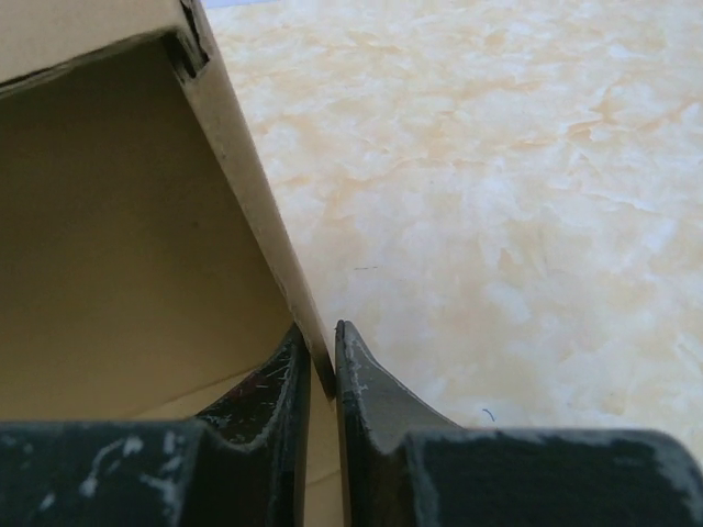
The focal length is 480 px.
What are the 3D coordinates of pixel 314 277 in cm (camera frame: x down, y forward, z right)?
(0.7, 25.6, -2.0)

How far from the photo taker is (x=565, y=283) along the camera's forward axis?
0.237m

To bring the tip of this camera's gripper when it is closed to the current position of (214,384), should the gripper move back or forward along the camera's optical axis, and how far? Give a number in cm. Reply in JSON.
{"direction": "forward", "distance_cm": 7.0}

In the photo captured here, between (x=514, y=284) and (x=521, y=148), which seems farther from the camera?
(x=521, y=148)

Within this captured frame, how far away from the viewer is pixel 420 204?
10.77 inches

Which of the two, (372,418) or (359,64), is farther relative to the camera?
(359,64)

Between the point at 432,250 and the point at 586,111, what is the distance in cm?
14.0

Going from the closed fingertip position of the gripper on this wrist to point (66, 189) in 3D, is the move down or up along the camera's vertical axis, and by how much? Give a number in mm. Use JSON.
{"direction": "up", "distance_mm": 45}

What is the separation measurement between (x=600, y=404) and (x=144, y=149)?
0.207 meters

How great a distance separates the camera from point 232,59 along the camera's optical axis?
36.9 cm

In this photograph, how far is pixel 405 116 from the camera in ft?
1.027

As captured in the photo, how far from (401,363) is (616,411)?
0.307 feet

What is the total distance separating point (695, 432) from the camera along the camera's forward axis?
0.196 meters

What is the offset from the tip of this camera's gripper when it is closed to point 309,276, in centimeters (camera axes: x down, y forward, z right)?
(-1.5, 10.9, -1.5)

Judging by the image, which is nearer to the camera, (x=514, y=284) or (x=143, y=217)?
(x=143, y=217)

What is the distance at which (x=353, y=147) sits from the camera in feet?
0.996

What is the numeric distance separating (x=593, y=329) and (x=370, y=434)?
19.2cm

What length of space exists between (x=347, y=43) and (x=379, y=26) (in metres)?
0.030

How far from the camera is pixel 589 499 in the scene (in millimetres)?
31

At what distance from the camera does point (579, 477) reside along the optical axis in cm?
3.2

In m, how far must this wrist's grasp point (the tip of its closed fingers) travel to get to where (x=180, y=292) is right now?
0.069

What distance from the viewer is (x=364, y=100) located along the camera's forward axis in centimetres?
32.5

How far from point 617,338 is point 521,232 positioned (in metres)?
0.070

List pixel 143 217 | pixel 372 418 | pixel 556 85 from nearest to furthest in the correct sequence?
pixel 372 418
pixel 143 217
pixel 556 85

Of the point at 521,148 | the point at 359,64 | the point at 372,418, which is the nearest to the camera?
the point at 372,418

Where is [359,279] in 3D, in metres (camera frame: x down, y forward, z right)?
(0.008, 0.253, 0.004)

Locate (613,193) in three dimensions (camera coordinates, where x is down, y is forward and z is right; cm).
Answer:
(-3.8, 26.2, 14.3)
